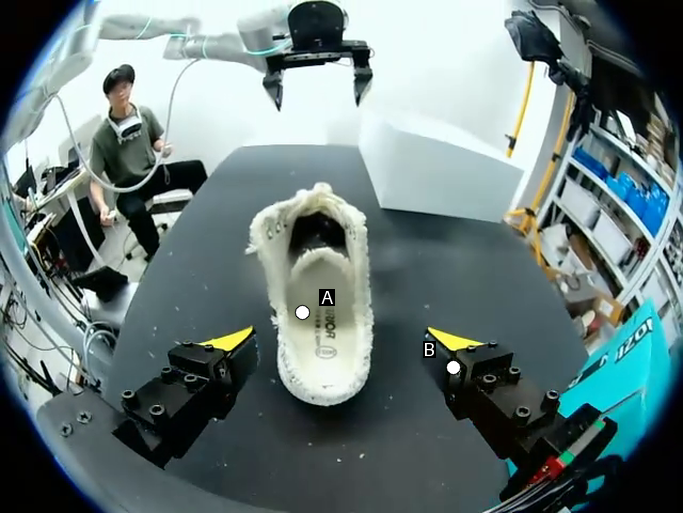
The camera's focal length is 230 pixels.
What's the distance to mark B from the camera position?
7.3 centimeters
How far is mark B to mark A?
14.1 centimeters
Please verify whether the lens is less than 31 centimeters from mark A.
Yes
